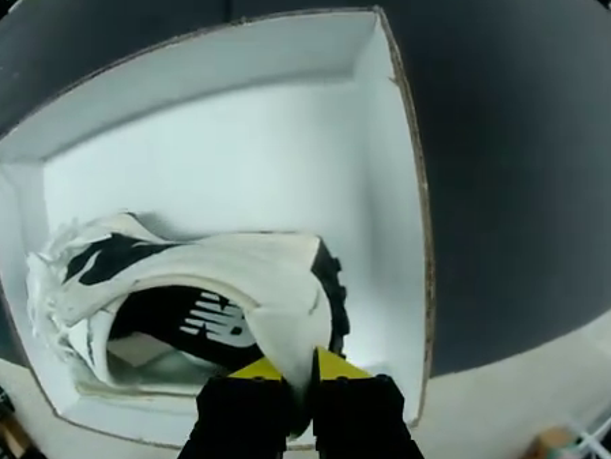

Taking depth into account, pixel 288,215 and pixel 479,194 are 194 mm apart.
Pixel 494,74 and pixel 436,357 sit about 327 mm from each other.
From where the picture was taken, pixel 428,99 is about 242 mm away.
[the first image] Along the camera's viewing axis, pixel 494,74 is 239 mm out.
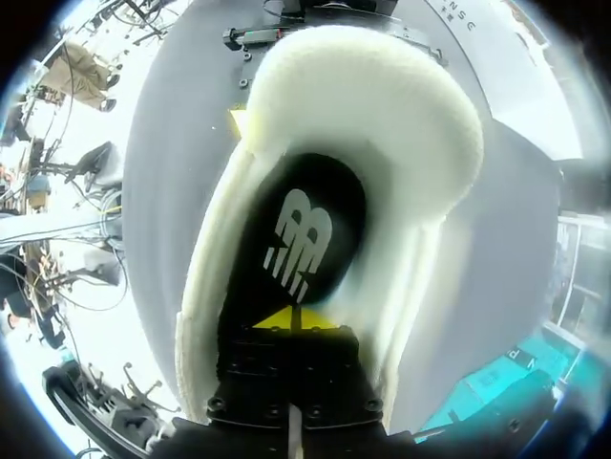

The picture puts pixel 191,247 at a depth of 138 mm.
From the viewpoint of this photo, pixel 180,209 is 136 mm away.
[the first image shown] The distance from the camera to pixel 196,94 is 231 mm.
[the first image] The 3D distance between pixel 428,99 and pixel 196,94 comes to 219 mm.
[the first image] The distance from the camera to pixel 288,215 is 249 mm.
